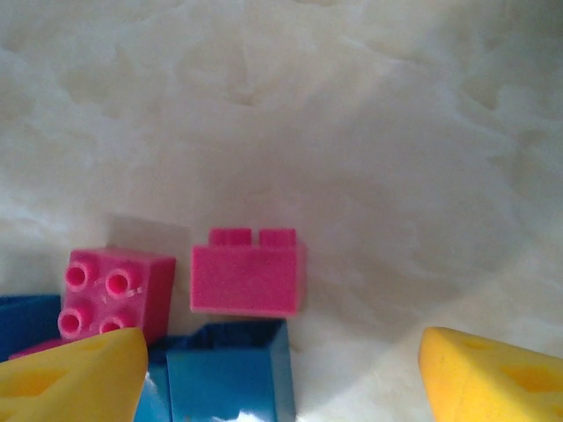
> If this photo were mirrored horizontally, on which side of the four-stud pink brick located at x=109, y=289 would the gripper appear, right or left?
Left.
> Suppose the gripper picks items starting from the bottom of the frame and working up. Which of the blue neighbour located at x=234, y=370 or the four-stud pink brick located at x=109, y=289 does it pick first?
The blue neighbour.
> Is the list [the four-stud pink brick located at x=109, y=289, the blue neighbour located at x=234, y=370] already sorted by image x from largest to smallest, with x growing rightward?
No.
